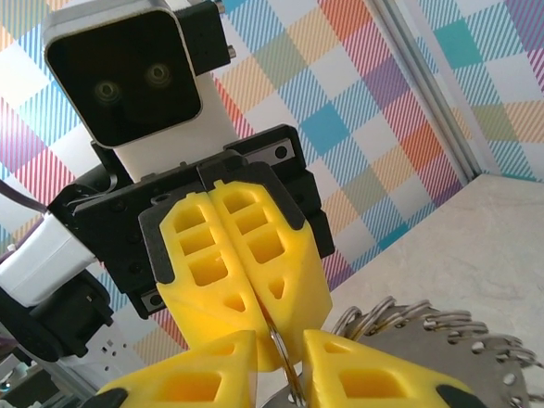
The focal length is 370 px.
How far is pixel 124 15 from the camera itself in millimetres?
112

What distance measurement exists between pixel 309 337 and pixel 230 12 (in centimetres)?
77.5

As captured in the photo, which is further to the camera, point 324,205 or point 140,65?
point 324,205

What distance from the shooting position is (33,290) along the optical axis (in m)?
0.37

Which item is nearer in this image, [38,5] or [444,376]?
[444,376]

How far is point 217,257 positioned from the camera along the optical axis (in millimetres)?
113

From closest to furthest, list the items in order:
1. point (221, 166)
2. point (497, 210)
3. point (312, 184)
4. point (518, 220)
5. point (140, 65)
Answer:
point (140, 65)
point (221, 166)
point (312, 184)
point (518, 220)
point (497, 210)

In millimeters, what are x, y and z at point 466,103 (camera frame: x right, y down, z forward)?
(413, -214, 771)

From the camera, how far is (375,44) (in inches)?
31.47

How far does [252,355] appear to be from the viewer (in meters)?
0.08

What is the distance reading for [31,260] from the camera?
349 mm

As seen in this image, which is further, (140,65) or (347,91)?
(347,91)

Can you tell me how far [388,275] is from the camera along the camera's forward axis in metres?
0.74

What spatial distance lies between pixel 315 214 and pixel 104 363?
0.40m

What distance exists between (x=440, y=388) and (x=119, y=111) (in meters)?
0.13

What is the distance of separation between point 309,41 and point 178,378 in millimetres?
801

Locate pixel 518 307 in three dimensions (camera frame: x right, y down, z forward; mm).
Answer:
(351, 147, 510)

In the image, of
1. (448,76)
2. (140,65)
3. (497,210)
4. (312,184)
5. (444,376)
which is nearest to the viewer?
(444,376)

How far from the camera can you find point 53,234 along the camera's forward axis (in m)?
0.31

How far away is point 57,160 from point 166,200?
71.0 centimetres

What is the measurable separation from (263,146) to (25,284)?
0.34m

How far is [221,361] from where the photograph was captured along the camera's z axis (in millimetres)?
72

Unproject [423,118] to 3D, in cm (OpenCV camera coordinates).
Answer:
(35.7, -20.1, 85.5)
